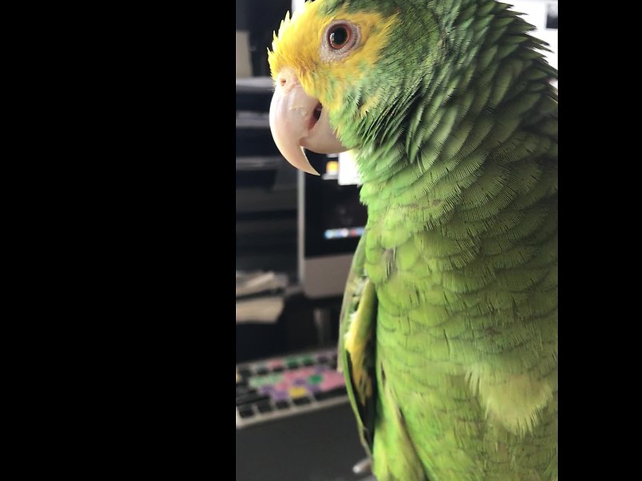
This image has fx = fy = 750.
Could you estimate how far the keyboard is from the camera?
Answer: 1.170 metres.
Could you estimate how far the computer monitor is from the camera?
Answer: 1.089 metres.
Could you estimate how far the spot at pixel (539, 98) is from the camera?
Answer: 1.025 metres.
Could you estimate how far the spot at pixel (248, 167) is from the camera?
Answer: 1.057 metres.
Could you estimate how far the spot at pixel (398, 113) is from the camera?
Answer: 0.995 metres.
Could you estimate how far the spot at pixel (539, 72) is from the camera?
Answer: 1.026 metres.
